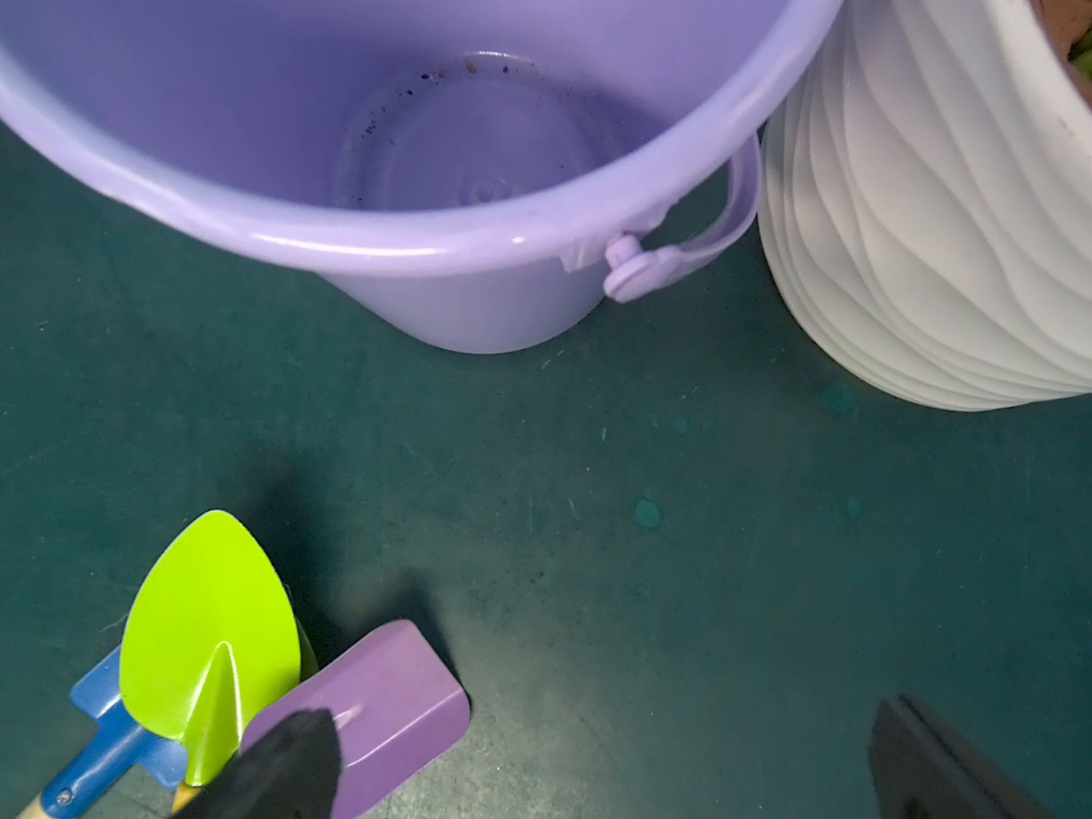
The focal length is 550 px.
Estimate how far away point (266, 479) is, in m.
0.268
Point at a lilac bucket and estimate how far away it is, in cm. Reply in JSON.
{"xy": [428, 137], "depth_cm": 29.1}
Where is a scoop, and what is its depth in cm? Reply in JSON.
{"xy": [395, 699], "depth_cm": 24.9}
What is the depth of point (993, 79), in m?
0.133
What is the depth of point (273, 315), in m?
0.277
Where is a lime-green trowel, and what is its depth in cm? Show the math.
Location: (210, 652)
Endpoints: (137, 722), (273, 569)
Apparent size = √((273 − 137)² + (722 − 569)²) = 205 px
Real size ≈ 8.6 cm
Depth = focal length × real size / apparent size = 550 × 8.6 / 205 = 23.1 cm
